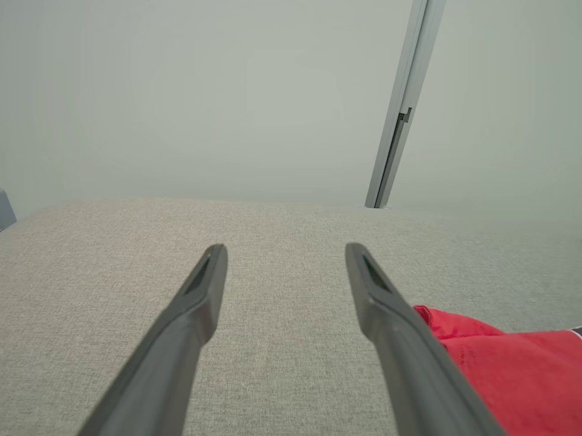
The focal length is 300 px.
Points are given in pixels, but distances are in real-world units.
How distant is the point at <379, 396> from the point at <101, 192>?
76.5 centimetres
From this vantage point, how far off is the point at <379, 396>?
21.3 centimetres
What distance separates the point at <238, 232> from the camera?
39.2 centimetres
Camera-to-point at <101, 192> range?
73.2 centimetres
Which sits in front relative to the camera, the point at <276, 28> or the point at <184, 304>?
the point at <184, 304>
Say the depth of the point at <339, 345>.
24.6 centimetres
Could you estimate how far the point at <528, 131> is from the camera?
72.7 centimetres
